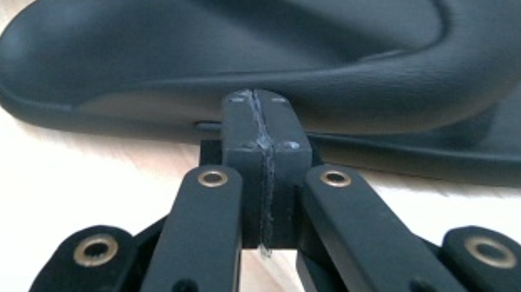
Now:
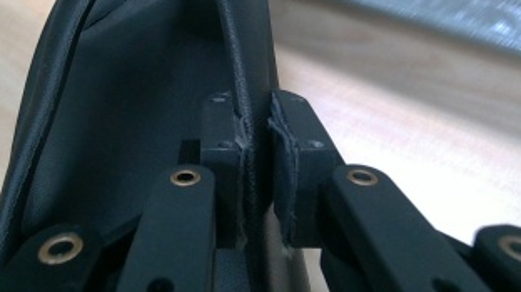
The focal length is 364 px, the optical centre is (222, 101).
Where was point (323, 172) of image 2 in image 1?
on the gripper
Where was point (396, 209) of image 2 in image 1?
on the gripper
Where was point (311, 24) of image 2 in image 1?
out of view
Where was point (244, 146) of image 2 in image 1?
on the gripper
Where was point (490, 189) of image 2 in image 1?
out of view
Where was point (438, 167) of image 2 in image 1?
out of view
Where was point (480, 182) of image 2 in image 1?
out of view
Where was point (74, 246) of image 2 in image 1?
on the gripper
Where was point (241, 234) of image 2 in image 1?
on the gripper
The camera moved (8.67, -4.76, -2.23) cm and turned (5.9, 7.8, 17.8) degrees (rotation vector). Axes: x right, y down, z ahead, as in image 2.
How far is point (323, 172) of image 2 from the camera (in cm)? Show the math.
Same point in image 1: it moves with the camera, so can't triangulate
Depth by eye: about 7.5 cm
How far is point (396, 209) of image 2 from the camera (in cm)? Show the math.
Same point in image 1: it moves with the camera, so can't triangulate
Depth by eye: about 6.1 cm
